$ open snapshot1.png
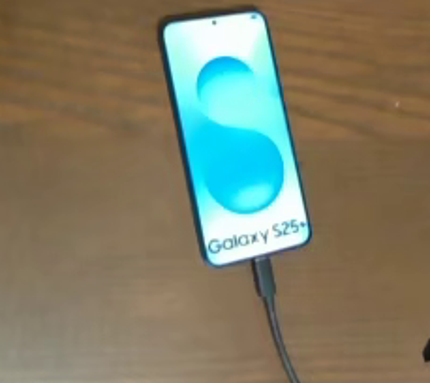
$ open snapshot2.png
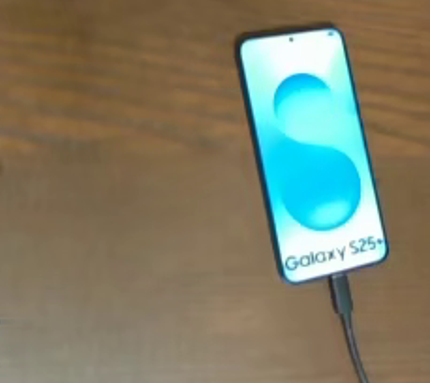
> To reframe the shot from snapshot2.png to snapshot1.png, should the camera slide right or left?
right
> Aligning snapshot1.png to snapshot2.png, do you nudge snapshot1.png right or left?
right
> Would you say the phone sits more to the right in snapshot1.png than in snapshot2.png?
no
